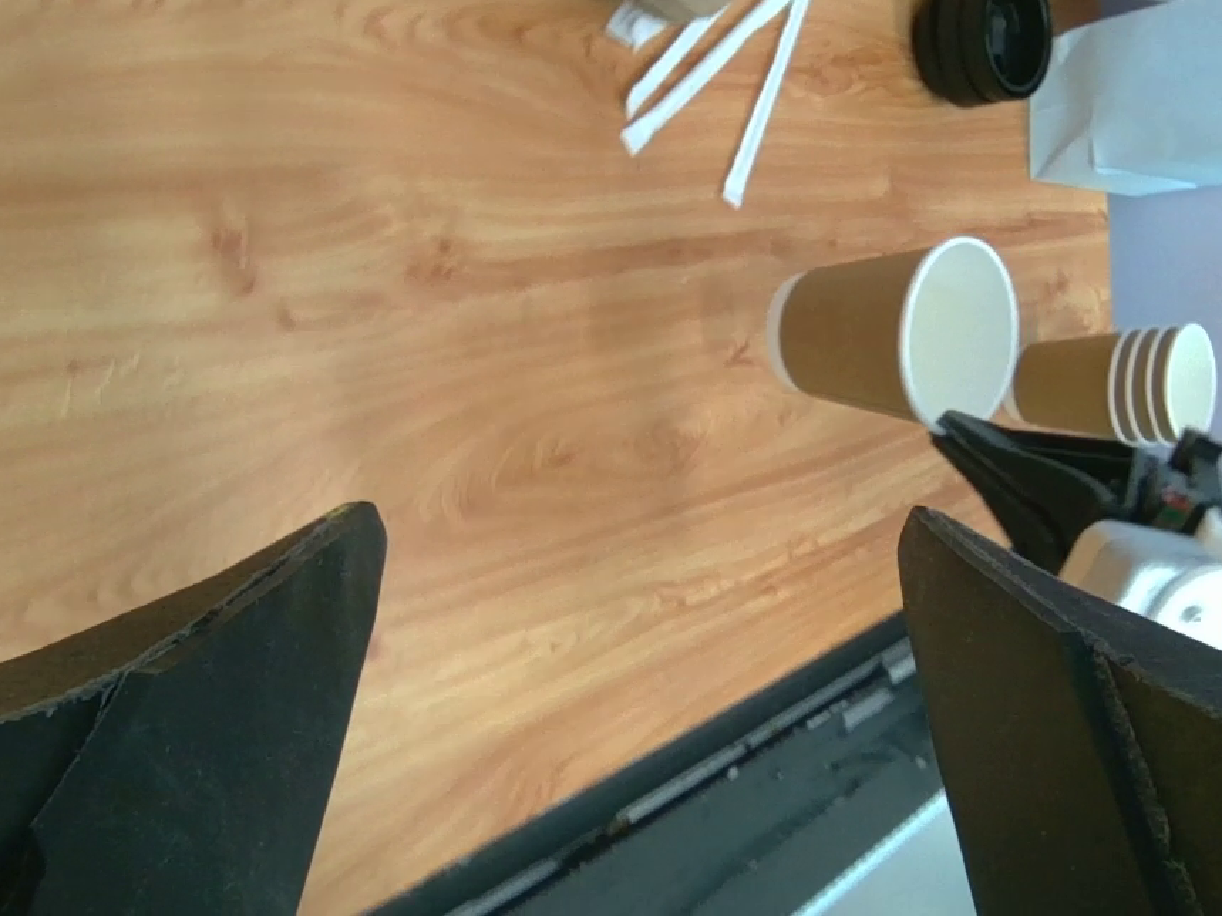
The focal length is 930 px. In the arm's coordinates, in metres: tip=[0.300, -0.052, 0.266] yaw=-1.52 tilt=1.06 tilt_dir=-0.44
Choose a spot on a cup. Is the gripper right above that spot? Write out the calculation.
Cup: at (894, 327)
Going straight down, the gripper lands at: (203, 457)
Offset right in the image: about 0.229 m
Offset up in the image: about 0.054 m
Image right, in the arm's axes = (cos(yaw), sin(yaw)) = (cos(-1.52), sin(-1.52)) = (0.051, -0.999)
Image up, in the arm's axes = (-sin(yaw), cos(yaw)) = (0.999, 0.051)
Move = offset right * image right + offset up * image up = 0.229 * (0.051, -0.999) + 0.054 * (0.999, 0.051) = (0.066, -0.226) m
New position = tip + move = (0.300, -0.052) + (0.066, -0.226) = (0.366, -0.278) m
Length of the move = sqrt(0.066^2 + (-0.226)^2) = 0.235 m
Lined up (within 0.02 m)? 0.235 >= 0.02, so no
